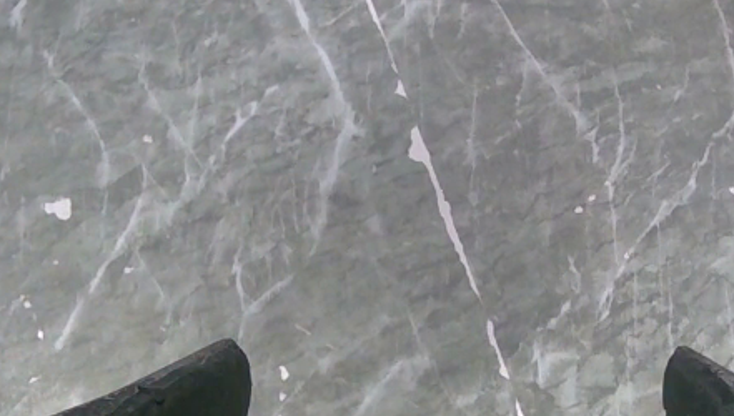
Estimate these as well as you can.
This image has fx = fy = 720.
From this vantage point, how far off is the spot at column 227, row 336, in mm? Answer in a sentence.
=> The spot at column 227, row 336 has a depth from the camera of 349 mm.
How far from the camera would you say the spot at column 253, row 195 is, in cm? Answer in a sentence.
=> In this image, the depth of the spot at column 253, row 195 is roughly 37.8 cm.
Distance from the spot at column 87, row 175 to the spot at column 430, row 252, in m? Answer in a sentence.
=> The spot at column 430, row 252 and the spot at column 87, row 175 are 0.173 m apart.
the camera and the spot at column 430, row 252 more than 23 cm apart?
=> yes
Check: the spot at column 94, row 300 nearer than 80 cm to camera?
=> yes
